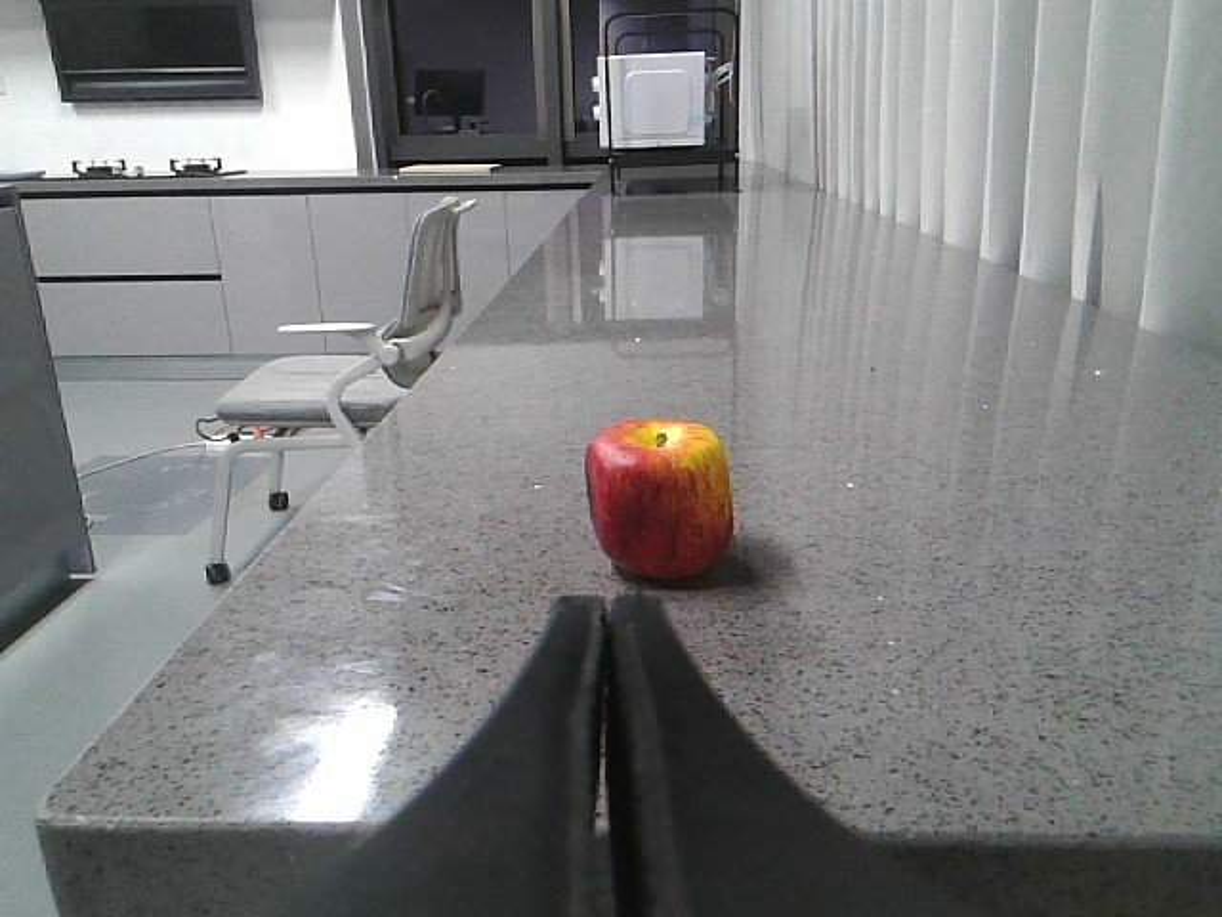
Question: Would you mind estimating how wide the apple is? (Unit: m) No need to be exact. Answer in JSON.
Answer: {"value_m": 0.06}

